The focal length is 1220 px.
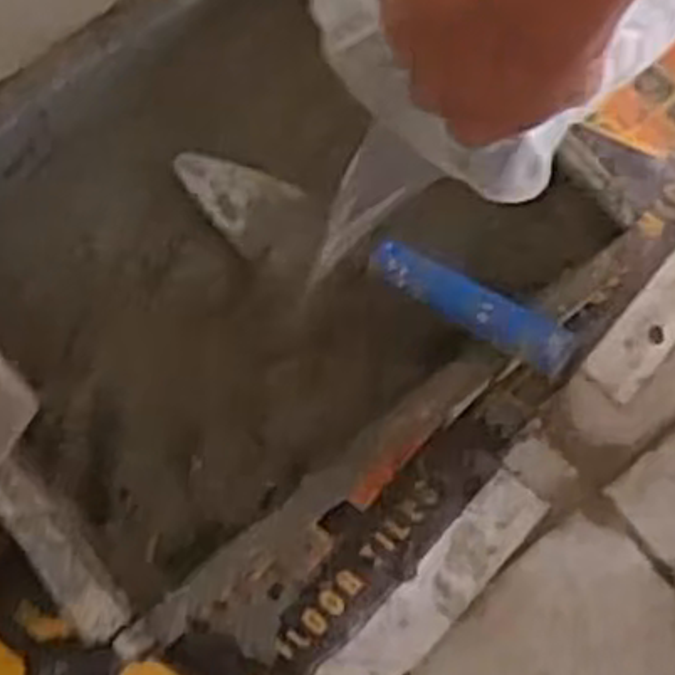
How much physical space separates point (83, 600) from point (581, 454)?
0.389 m

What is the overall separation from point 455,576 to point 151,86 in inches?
16.96

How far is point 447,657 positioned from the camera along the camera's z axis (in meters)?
0.901

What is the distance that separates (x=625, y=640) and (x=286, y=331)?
13.31 inches

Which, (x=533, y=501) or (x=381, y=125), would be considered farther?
(x=533, y=501)

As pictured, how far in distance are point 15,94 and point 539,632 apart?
0.548 m

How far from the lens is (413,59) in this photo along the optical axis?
0.517 metres

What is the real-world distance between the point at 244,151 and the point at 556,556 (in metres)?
0.387

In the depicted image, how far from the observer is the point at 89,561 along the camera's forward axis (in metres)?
0.774

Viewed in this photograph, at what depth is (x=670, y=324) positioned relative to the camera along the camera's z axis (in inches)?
37.22

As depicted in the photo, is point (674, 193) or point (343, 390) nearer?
point (343, 390)

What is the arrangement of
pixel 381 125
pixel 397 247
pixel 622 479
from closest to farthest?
1. pixel 381 125
2. pixel 397 247
3. pixel 622 479

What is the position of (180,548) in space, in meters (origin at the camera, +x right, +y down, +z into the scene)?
(-0.110, 0.147, 0.857)

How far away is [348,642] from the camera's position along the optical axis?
884 millimetres

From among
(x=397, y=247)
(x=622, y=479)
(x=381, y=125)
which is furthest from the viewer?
(x=622, y=479)

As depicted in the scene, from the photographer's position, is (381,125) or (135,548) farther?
(135,548)

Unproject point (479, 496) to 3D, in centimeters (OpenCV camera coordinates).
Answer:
(10.6, 11.9, 92.0)

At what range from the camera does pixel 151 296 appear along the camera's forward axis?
908 mm

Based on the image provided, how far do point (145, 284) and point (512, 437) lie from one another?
0.300 meters

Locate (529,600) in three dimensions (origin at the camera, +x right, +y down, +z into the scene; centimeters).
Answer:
(14.2, 19.4, 91.0)

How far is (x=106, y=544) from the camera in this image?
0.867 meters

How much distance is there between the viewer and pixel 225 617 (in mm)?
893

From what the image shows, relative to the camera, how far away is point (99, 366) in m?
0.902
